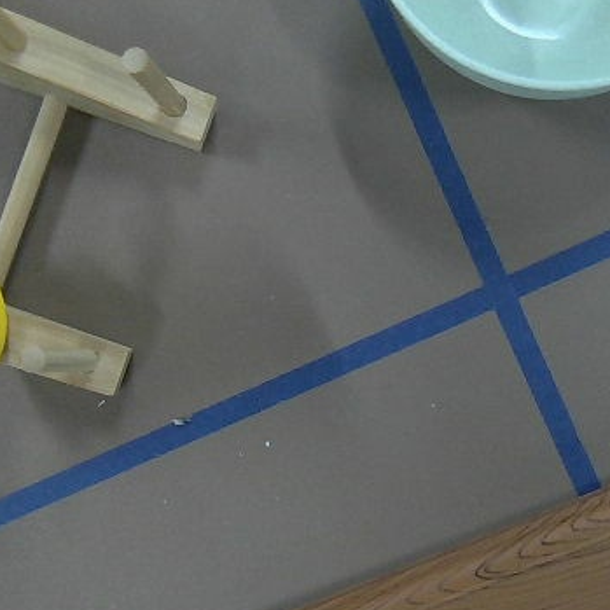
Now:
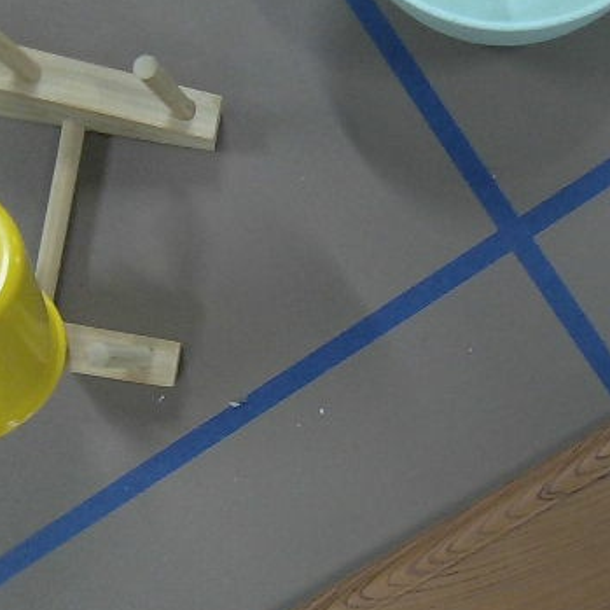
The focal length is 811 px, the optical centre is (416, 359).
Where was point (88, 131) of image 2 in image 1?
[70, 109]
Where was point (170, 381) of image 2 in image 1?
[111, 390]
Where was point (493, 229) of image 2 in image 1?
[479, 283]
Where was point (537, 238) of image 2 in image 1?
[522, 300]
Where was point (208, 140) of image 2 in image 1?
[195, 141]
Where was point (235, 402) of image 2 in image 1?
[178, 420]
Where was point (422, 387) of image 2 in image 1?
[376, 436]
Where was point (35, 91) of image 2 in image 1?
[18, 62]
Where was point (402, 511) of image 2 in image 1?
[334, 561]
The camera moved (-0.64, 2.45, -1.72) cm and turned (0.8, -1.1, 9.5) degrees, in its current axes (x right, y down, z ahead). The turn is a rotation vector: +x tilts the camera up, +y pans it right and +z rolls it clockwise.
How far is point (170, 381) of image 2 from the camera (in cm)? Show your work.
In image 1: (111, 390)
Lens distortion: small
Without the rotation = (111, 390) rotated by (-0.8, 1.1, -9.5) degrees = (138, 449)
Shift in y = 449 - 381 = 68 px
Pixels from centre = 449 - 359 = 90 px
Depth = (focal length * move down - pixels from centre * move ahead) / shift = (811 * 2.45 - 90 * (-1.72)) / 68 = (1986.95 - (-154.8)) / 68 = 2141.75 / 68 = 31.5 cm
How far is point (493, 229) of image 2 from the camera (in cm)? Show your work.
In image 1: (479, 283)
Lens distortion: small
Without the rotation = (479, 283) rotated by (-0.8, 1.1, -9.5) degrees = (482, 284)
Shift in y = 284 - 229 = 55 px
Pixels from centre = 284 - 359 = -75 px
Depth = (focal length * move down - pixels from centre * move ahead) / shift = (811 * 2.45 - (-75) * (-1.72)) / 55 = (1986.95 - 129) / 55 = 1857.95 / 55 = 33.8 cm
